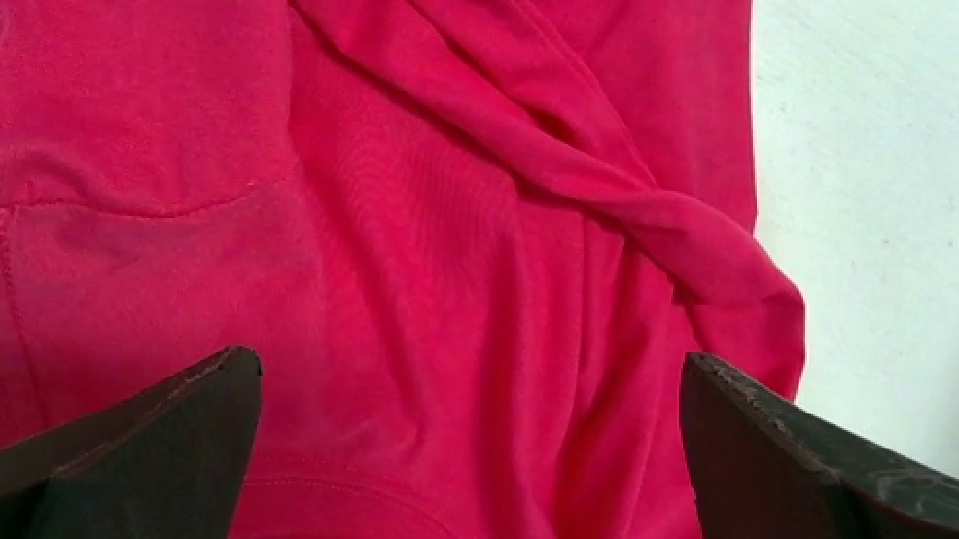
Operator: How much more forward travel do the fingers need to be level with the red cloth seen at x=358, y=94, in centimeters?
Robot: 11.4
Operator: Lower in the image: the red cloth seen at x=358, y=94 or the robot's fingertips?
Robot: the robot's fingertips
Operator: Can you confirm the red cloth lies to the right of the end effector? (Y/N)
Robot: N
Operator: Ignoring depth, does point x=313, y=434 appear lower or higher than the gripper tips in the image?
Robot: lower
